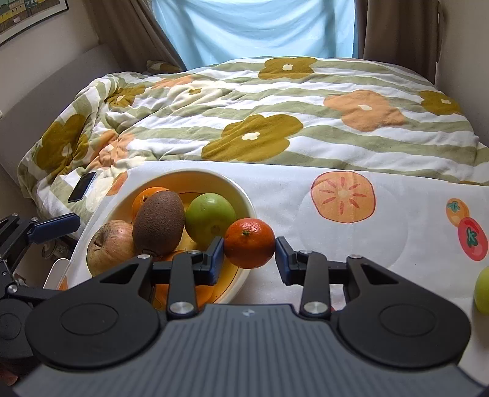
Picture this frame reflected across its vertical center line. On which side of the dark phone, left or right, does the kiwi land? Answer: left
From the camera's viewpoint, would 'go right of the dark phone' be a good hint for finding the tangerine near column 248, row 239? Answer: yes
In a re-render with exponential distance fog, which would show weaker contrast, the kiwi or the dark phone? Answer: the dark phone
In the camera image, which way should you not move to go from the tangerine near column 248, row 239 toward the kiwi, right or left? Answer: right
